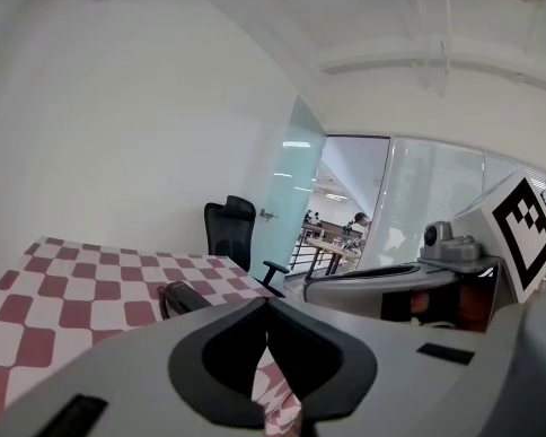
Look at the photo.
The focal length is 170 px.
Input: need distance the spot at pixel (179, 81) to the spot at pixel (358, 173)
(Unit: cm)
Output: Roughly 236.9 cm
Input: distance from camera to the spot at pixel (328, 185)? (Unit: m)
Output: Roughly 3.008 m
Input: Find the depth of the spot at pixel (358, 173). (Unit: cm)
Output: Roughly 230.4 cm
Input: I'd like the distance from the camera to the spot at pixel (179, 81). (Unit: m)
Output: Roughly 0.869 m
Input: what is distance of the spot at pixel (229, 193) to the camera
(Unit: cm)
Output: Roughly 144.8 cm
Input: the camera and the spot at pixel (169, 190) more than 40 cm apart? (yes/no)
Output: Yes
